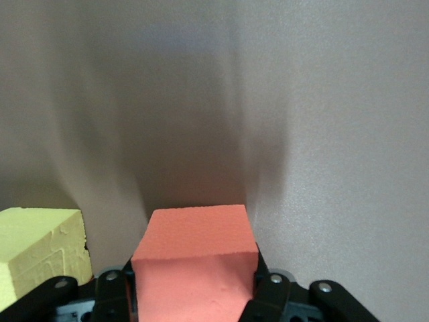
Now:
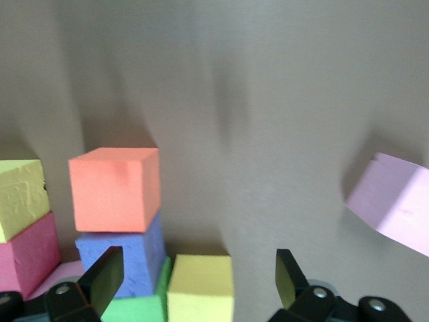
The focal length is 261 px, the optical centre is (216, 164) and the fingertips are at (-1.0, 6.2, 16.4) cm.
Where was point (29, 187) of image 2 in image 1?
[66, 254]
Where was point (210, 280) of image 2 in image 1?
out of view
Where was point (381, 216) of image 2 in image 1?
out of view
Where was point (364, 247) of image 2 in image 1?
out of view
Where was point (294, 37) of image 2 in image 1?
out of view
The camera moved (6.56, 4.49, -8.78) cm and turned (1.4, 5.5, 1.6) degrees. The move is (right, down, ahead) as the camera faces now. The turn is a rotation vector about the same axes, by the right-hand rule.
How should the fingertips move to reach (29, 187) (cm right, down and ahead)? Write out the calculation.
Match in image 1: (66, 254)
Lens distortion: small
Corrected for the turn = (66, 254) rotated by (-1.4, -5.5, -1.6) degrees = (32, 272)
Disparity in y = 272 - 187 = 85 px
Pixels from centre = 272 - 164 = 108 px
Depth = (focal length · move down - pixels from centre · move ahead) / disparity = (261 · 4.49 - 108 · (-8.78)) / 85 = (1171.89 - (-948.24)) / 85 = 2120.13 / 85 = 24.9 cm
Right of the camera ≈ -18.1 cm
Down from the camera ≈ 2.3 cm
Offset = (right, down, depth) - fingertips = (-18.1, 2.3, 24.9) - (-1.0, 6.2, 16.4) = (-17.1, -3.9, 8.5) cm
Is that point where the fingertips would close? no
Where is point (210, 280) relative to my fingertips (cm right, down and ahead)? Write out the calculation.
Match in image 1: out of view, so can't triangulate
Depth by eye ≈ 24.4 cm
Right of the camera ≈ -0.6 cm
Down from the camera ≈ 11.0 cm
Offset = (right, down, depth) - fingertips = (-0.6, 11.0, 24.4) - (-1.0, 6.2, 16.4) = (0.4, 4.8, 8.0) cm
Is that point where the fingertips would close? no
